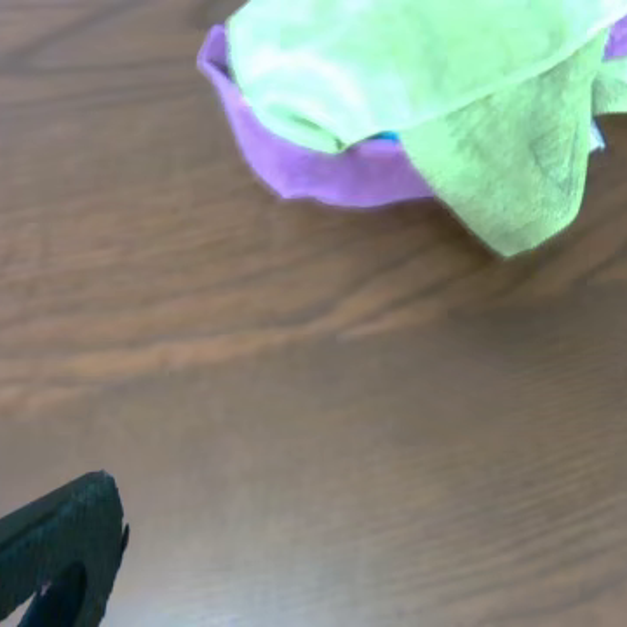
- In the camera on the hand, the cloth near (x=350, y=70) is how much up or down from the gripper center line, in cm?
= up by 6.3
- left or right to line up w/ the cloth near (x=350, y=70)?
= left
- Forward gap along the gripper's pointing direction between gripper tips and the cloth near (x=350, y=70), in cm? Just the number.
= 23.5
